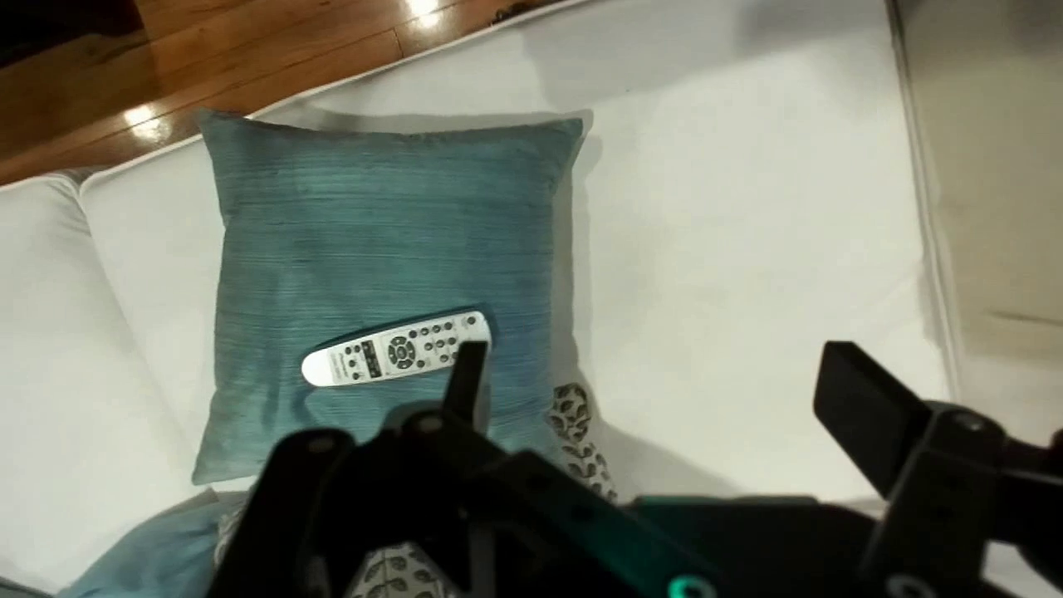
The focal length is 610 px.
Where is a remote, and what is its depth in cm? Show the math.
Position in the image: (400, 351)
Edges: (303, 374), (489, 330)
Apparent size = sqrt((489 - 303)^2 + (374 - 330)^2) = 191 px
Real size ≈ 16.8 cm
Distance = focal length * real size / apparent size = 610 * 16.8 / 191 = 53.7 cm
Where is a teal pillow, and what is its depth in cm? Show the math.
Position in the image: (389, 227)
Edges: (217, 298), (550, 304)
Apparent size = sqrt((550 - 217)^2 + (304 - 298)^2) = 333 px
Real size ≈ 31.6 cm
Distance = focal length * real size / apparent size = 610 * 31.6 / 333 = 57.9 cm
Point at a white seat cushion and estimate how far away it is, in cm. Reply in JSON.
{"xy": [97, 451], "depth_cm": 79.4}
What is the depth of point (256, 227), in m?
0.56
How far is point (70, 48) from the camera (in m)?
1.18
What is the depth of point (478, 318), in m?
0.55
